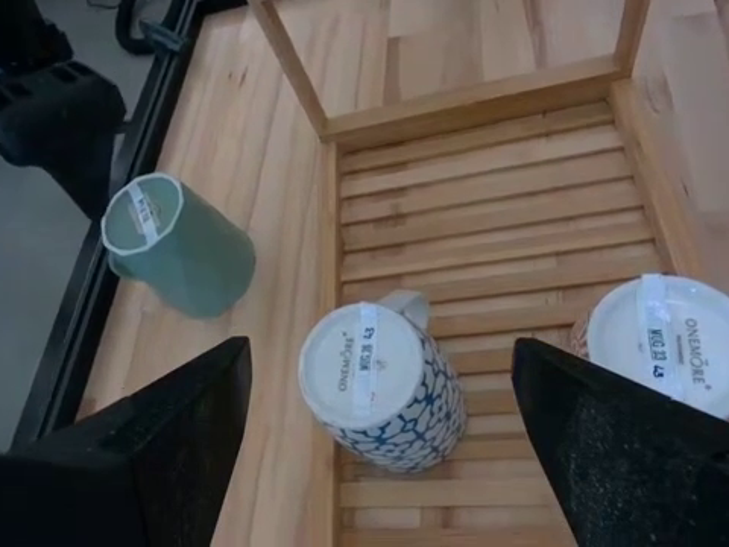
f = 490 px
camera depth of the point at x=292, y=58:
0.372 m.
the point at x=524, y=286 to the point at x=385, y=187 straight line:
0.144 m.
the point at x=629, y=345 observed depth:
0.220 m.
